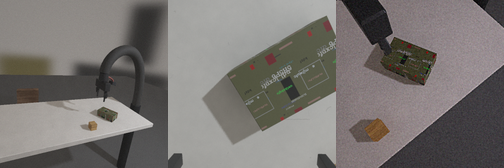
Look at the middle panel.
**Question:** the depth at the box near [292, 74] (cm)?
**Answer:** 19.5 centimetres

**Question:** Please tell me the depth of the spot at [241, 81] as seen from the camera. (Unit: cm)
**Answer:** 19.5 centimetres

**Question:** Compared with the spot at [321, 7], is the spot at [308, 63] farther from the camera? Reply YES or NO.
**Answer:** NO

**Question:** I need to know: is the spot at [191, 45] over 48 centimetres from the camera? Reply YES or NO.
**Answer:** NO

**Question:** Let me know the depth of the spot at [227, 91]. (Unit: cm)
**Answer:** 24.5 centimetres

